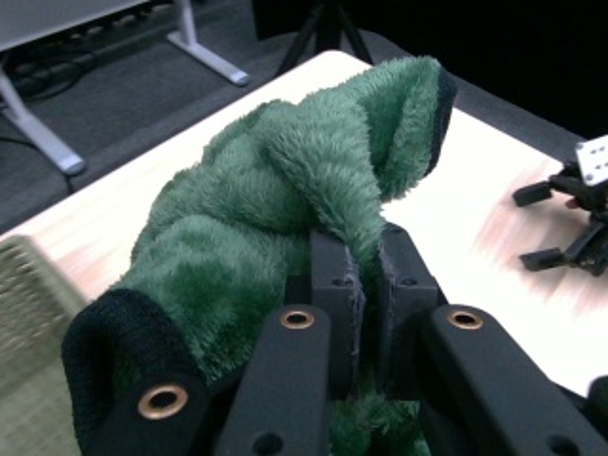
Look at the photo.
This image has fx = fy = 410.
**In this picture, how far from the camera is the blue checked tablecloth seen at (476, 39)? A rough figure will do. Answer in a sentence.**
I can't spot any blue checked tablecloth.

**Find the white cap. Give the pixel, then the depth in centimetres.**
I can't find the white cap in this picture.

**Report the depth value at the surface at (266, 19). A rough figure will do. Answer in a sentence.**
The distance from the camera to the surface at (266, 19) is 161 centimetres.

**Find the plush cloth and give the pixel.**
(287, 208)

